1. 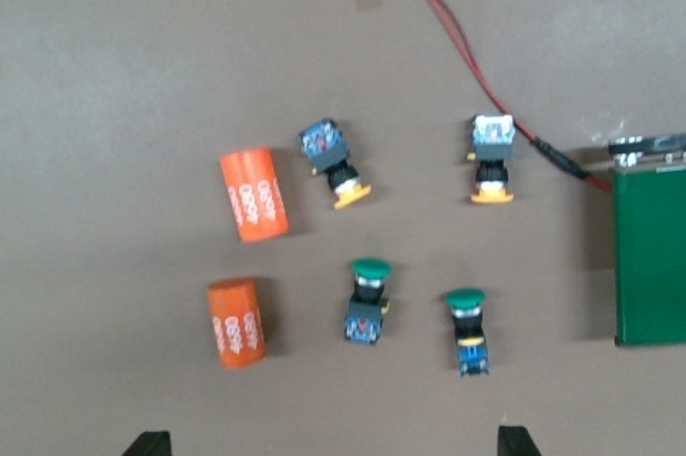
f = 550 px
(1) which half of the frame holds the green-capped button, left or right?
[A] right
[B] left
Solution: A
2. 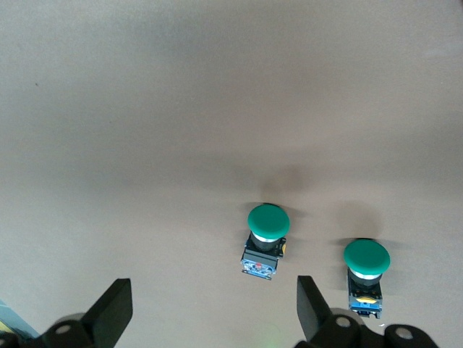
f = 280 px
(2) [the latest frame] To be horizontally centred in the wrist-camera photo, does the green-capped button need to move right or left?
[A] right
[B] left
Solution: B
